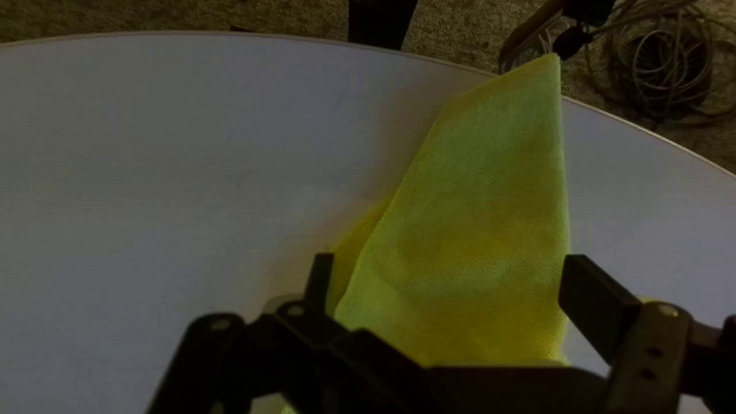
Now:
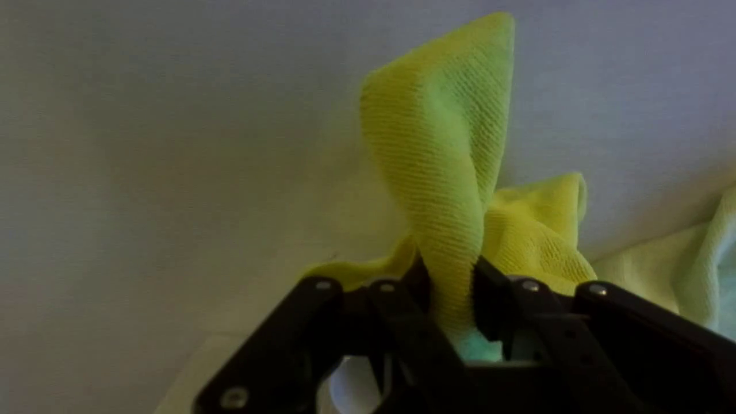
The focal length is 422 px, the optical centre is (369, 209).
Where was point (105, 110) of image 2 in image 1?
out of view
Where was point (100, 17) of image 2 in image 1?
out of view
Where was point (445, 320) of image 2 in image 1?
on the gripper
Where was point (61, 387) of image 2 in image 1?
out of view
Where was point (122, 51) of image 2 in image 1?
out of view
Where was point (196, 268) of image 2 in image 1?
out of view
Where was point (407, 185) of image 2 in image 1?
moved
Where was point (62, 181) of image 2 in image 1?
out of view
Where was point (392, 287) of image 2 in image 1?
on the gripper
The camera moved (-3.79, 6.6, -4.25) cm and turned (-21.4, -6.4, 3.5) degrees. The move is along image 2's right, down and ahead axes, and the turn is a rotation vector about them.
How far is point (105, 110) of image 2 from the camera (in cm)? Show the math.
In image 1: out of view, so can't triangulate
Depth by eye ~ 32.0 cm
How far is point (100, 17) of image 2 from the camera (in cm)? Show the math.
In image 1: out of view, so can't triangulate
Depth by eye ~ 29.1 cm
